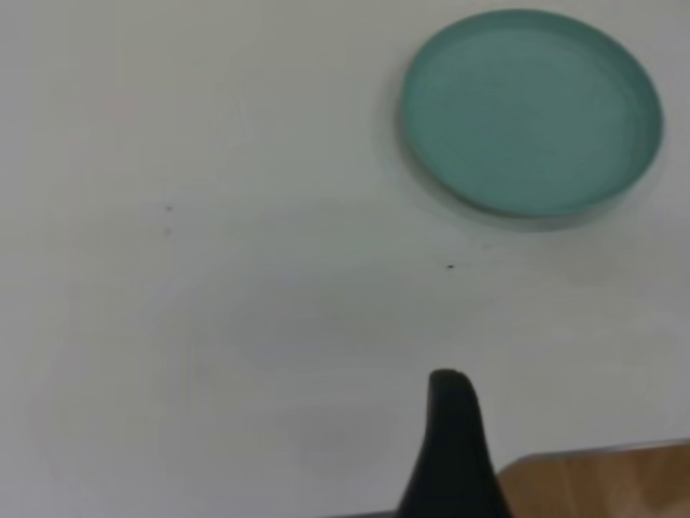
**What's the camera's distance to the spot at pixel x=540, y=97?
[1] 532mm
[2] 858mm**
[1] 532mm

**whats closer to the camera the spot at pixel x=605, y=140 or the spot at pixel x=612, y=368
[1] the spot at pixel x=605, y=140
[2] the spot at pixel x=612, y=368**
[2] the spot at pixel x=612, y=368

**I need to know: is the spot at pixel x=53, y=339 over 250mm from the camera?
[1] Yes
[2] No**
[1] Yes

**Now find how far the spot at pixel x=433, y=321 is from the spot at pixel x=612, y=368.
[1] 248mm
[2] 120mm**
[2] 120mm

**Based on this photo, what's the distance between the spot at pixel x=410, y=76 and the spot at pixel x=605, y=140?
[1] 160mm
[2] 316mm**
[1] 160mm

**What is the Euclidean distance between the spot at pixel x=53, y=339 and the spot at pixel x=211, y=234?
[1] 125mm
[2] 67mm**
[1] 125mm

**Find the depth of the spot at pixel x=433, y=321.
[1] 1110mm
[2] 1744mm
[3] 706mm
[4] 450mm**
[4] 450mm

**If I'm looking through this camera, how far away is the spot at pixel x=211, y=234?
[1] 94mm
[2] 161mm
[3] 478mm
[4] 278mm**
[3] 478mm

